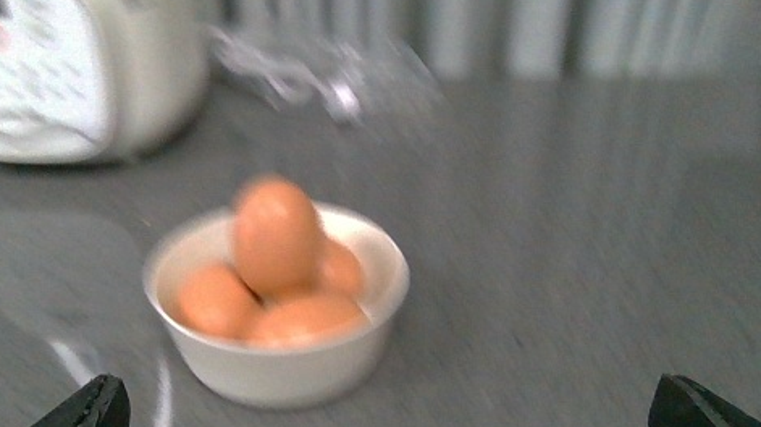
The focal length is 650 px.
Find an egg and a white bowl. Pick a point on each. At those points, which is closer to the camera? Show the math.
Egg: pixel (277, 232), depth ≈ 26.8 cm
White bowl: pixel (315, 374), depth ≈ 24.3 cm
Depths: 24.3 < 26.8
Closer to the camera: white bowl
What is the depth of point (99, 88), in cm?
43.1
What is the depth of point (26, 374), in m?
0.27
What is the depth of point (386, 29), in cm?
58.2
